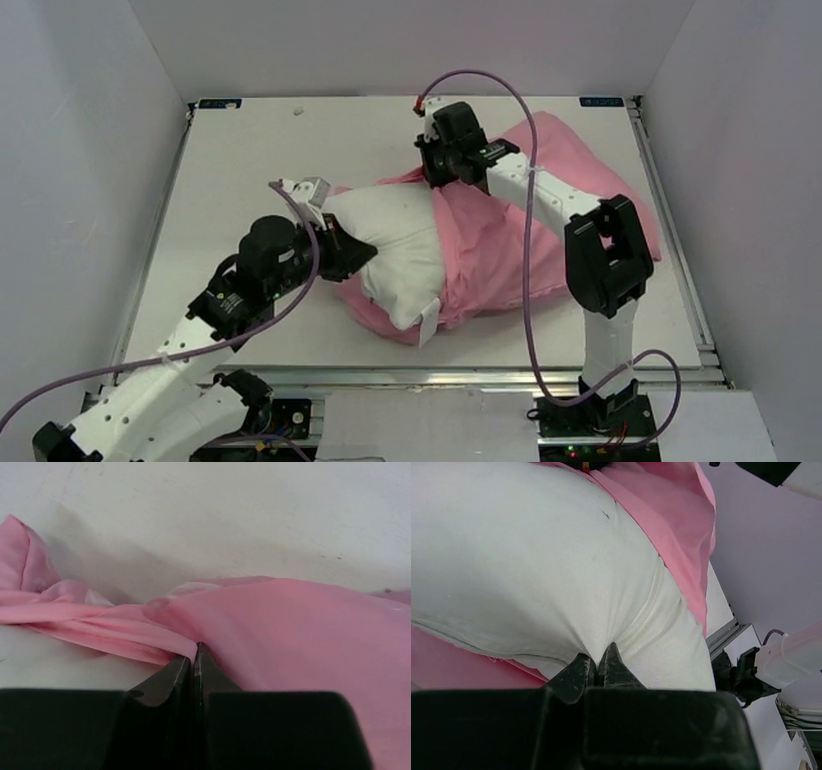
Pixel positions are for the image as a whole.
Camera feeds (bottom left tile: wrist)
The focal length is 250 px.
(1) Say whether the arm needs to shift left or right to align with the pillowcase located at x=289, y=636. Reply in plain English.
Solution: For the pillowcase located at x=289, y=636, it's right.
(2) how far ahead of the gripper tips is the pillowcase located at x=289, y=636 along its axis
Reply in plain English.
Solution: That'd be 3.6 cm.
